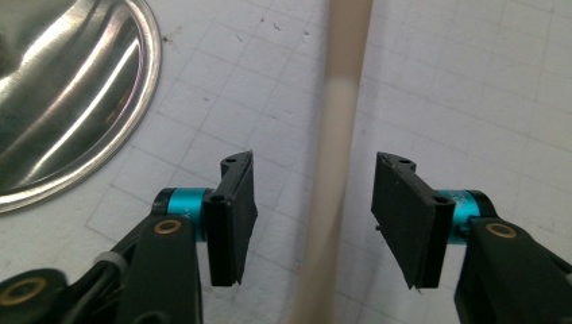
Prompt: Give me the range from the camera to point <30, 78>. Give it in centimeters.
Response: 14.1

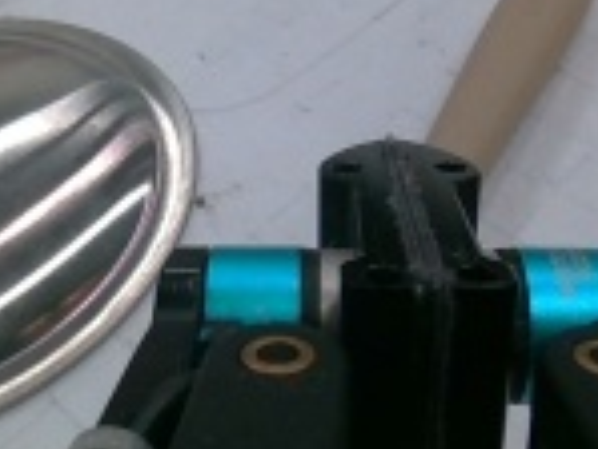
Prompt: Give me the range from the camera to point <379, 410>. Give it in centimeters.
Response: 7.2

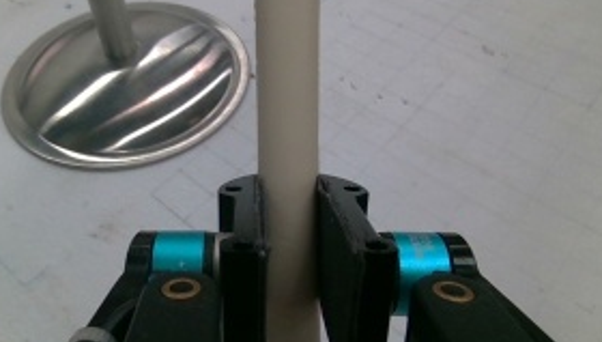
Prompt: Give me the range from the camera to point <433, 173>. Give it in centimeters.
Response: 24.4

